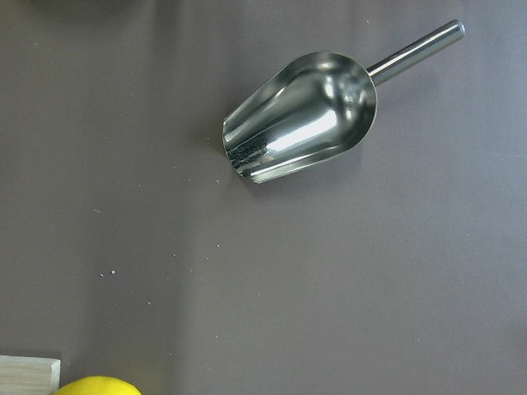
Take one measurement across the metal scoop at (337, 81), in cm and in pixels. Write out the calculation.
True size ≈ 8.5 cm
Edge pixels: (316, 52), (371, 127)
Size in the image = √((371 − 316)² + (127 − 52)²) = 93 px
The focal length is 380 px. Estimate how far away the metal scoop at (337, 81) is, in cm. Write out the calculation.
Depth = focal length × true size / size in the image = 380 × 8.5 / 93 = 34.7 cm
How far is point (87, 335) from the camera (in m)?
0.359
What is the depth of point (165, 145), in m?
0.373
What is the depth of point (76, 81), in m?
0.372
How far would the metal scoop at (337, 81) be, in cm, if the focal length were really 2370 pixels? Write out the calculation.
Depth = focal length × true size / size in the image = 2370 × 8.5 / 93 = 216.6 cm
